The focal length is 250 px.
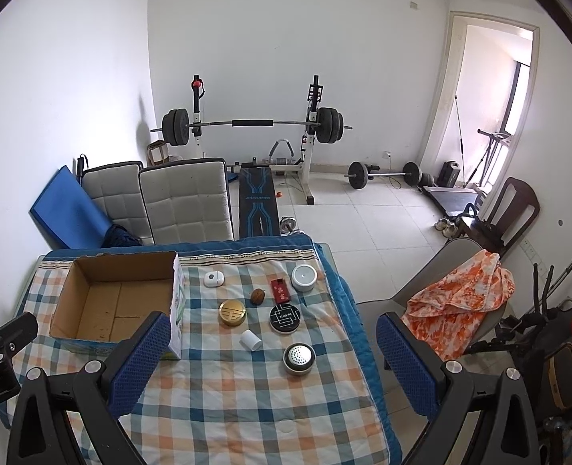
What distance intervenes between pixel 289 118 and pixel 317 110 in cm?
41.2

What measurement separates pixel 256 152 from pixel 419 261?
1.825 metres

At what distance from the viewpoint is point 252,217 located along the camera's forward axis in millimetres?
1812

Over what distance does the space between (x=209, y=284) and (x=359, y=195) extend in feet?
6.839

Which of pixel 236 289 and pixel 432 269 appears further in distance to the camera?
pixel 432 269

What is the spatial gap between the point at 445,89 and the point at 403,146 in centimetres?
92.0

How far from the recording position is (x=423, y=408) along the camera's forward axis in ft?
0.205

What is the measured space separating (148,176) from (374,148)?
7.960 feet

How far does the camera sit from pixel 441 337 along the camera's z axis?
74.4 centimetres

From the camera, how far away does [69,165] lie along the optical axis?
847mm

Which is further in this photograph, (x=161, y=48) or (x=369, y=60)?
(x=369, y=60)

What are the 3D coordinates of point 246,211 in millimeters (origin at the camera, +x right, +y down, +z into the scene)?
(-297, -163, 1852)

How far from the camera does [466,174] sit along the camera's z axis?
2.829 metres

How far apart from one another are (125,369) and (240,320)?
52.7 cm

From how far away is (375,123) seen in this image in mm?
2383

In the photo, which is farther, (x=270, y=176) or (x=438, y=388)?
(x=270, y=176)

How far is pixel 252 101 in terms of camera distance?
6.858ft

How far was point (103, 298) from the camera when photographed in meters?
0.553

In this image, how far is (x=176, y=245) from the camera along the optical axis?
0.739 m

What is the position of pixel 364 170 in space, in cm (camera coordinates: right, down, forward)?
(78.4, -61.7, 232.4)

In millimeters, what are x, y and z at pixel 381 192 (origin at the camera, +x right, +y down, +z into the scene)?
(1037, -436, 2525)

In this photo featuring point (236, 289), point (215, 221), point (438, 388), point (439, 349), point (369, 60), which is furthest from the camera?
point (369, 60)

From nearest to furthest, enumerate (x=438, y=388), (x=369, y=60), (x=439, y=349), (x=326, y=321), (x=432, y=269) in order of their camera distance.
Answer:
1. (x=438, y=388)
2. (x=326, y=321)
3. (x=439, y=349)
4. (x=432, y=269)
5. (x=369, y=60)
